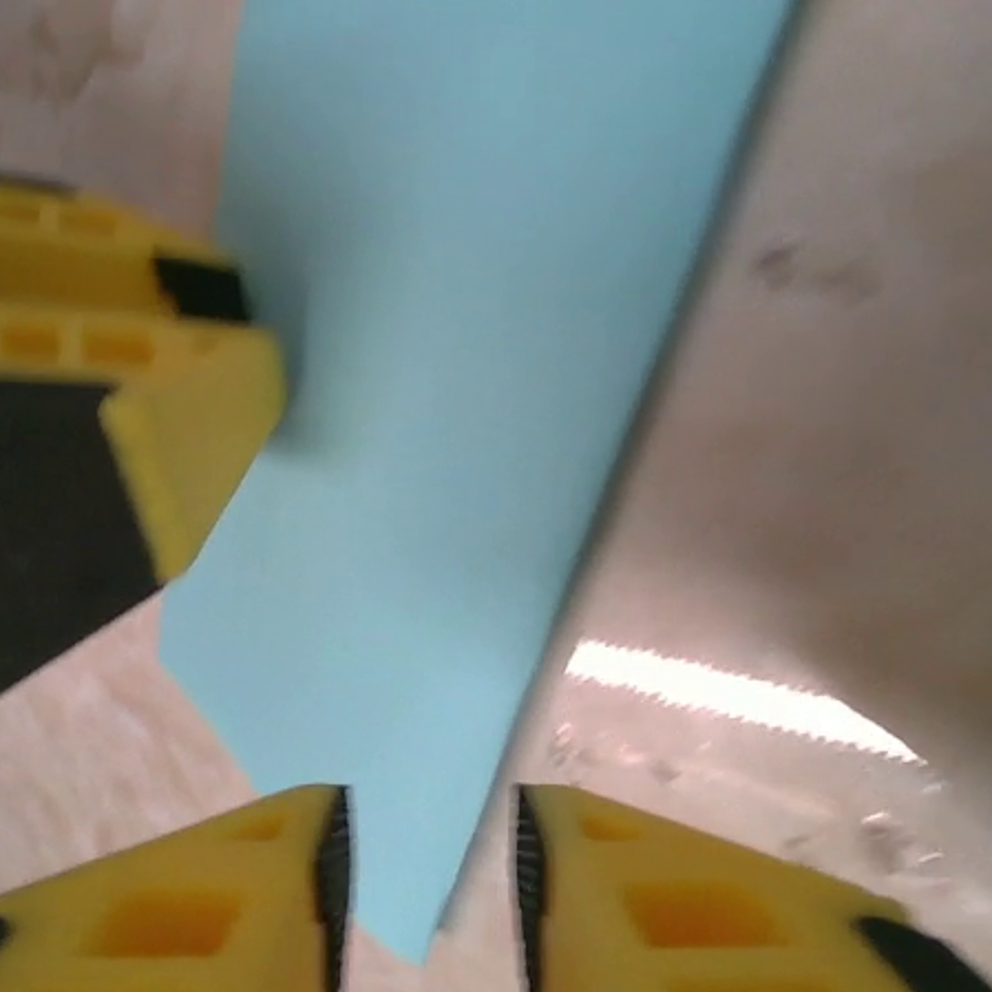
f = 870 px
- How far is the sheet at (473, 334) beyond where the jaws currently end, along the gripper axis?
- 6.1 centimetres.
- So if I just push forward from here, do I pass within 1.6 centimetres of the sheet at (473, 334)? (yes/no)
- No.
